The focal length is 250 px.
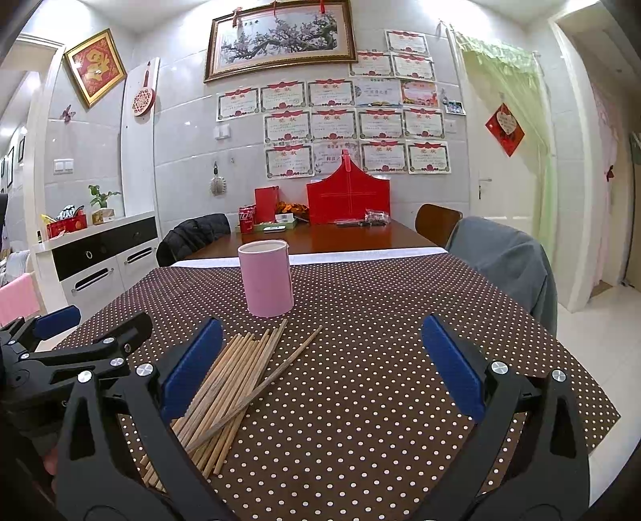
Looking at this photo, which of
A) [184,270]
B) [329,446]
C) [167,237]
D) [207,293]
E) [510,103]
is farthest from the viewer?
[510,103]

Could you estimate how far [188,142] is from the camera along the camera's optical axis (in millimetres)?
1297

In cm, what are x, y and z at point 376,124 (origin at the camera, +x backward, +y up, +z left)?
(-126.7, 70.2, -30.9)

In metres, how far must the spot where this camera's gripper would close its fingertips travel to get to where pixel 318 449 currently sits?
0.13

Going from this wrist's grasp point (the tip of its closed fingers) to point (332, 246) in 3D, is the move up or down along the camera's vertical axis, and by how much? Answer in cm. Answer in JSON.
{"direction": "up", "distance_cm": 3.7}

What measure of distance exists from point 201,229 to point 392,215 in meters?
1.03

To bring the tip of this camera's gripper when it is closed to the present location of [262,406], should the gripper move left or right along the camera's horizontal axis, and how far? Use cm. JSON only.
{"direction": "left", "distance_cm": 6.0}

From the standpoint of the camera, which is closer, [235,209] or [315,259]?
[315,259]

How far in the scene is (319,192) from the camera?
1.19 meters

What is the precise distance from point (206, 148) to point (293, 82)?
66.0 centimetres

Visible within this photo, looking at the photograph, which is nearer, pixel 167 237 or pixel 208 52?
pixel 167 237

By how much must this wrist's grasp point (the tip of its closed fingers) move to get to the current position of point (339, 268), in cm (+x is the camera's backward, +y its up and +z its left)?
(-44.1, -1.4, -3.8)

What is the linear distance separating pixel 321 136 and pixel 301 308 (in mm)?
1152

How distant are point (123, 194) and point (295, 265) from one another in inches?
63.68

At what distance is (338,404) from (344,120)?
4.517 feet

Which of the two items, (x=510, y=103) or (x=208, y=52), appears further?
(x=510, y=103)

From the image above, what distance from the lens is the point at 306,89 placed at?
1221 mm

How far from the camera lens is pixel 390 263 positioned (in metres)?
0.57

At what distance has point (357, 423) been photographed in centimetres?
17.4

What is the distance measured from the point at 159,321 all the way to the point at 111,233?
1096 millimetres

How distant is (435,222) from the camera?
3.466ft

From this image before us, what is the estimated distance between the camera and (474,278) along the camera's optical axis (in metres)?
0.44

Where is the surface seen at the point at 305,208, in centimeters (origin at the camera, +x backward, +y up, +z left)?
(-129.3, 20.2, 9.1)

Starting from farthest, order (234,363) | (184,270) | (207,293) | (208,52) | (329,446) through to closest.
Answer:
(208,52) > (184,270) > (207,293) > (234,363) > (329,446)

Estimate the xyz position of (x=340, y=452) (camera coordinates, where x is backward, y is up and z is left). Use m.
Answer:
(-0.145, -0.163, -0.014)

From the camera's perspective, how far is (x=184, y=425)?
0.529 feet

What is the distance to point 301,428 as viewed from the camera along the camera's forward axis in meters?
0.17
